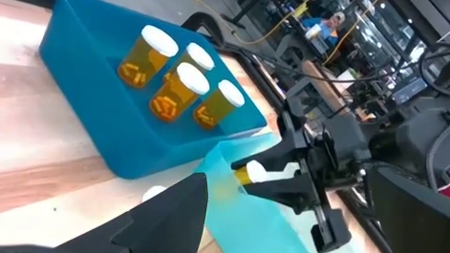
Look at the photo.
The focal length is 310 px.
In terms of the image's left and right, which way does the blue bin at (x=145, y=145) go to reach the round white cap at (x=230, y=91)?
right
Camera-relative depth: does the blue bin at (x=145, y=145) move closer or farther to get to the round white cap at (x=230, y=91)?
farther
